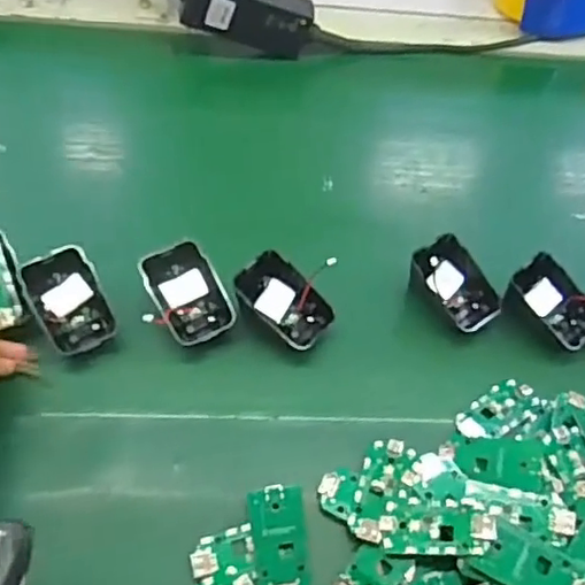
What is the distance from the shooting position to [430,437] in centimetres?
45.6

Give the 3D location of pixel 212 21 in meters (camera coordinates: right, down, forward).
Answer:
(-0.070, -0.243, 0.640)

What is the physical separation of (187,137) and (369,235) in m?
0.282

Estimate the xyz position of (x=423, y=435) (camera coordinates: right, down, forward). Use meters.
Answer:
(0.086, 0.092, 0.457)

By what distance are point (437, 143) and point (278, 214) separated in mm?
230

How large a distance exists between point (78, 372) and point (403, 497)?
0.763 feet

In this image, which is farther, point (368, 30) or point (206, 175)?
point (206, 175)

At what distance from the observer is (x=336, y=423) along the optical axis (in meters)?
0.458

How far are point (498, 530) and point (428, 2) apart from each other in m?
0.570

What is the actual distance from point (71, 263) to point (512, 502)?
12.86 inches

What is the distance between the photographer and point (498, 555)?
1.270 ft

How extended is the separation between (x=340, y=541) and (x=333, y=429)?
0.069 metres

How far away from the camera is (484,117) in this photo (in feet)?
2.821

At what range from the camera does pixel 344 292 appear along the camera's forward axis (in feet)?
3.314

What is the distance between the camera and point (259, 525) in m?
0.420

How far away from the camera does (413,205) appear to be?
0.957 metres

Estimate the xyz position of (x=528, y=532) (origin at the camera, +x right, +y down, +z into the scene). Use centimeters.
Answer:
(13.4, 13.5, 39.3)

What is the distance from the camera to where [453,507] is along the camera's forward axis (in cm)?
40.6

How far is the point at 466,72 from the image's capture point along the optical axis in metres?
0.805
